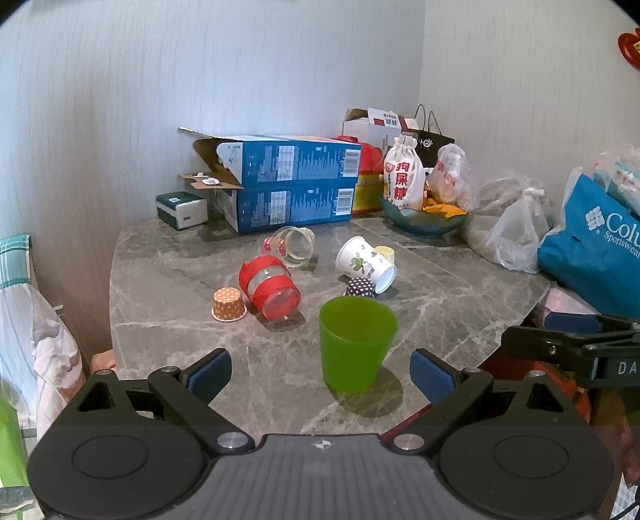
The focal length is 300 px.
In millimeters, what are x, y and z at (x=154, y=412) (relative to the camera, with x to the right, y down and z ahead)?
(-56, 44, 83)

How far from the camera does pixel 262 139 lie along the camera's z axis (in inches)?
23.52

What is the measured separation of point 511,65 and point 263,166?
97.2 cm

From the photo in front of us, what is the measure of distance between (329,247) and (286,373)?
35.1 cm

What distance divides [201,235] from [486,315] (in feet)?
1.97

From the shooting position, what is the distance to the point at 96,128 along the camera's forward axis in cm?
51.8

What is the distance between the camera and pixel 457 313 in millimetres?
441

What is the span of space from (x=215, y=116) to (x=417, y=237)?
0.64 m

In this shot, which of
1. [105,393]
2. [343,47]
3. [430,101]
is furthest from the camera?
[430,101]

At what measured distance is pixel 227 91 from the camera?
2.218 ft

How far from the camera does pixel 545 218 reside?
0.65 m

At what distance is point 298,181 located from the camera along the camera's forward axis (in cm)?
65.0

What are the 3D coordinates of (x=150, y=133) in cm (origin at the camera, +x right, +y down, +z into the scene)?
(-44.3, -39.2, 61.8)

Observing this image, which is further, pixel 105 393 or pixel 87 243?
pixel 87 243

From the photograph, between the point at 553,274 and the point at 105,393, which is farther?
the point at 553,274

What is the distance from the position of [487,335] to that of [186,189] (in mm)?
798

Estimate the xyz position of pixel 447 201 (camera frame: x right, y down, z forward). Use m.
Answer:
(0.326, -0.208, 0.693)

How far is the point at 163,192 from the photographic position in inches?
28.20

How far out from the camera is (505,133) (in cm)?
80.6

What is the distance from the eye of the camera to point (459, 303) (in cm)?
46.9

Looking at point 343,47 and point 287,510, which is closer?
point 287,510

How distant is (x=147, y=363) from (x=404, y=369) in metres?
0.30

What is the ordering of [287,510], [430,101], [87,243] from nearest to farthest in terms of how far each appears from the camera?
[287,510] < [87,243] < [430,101]
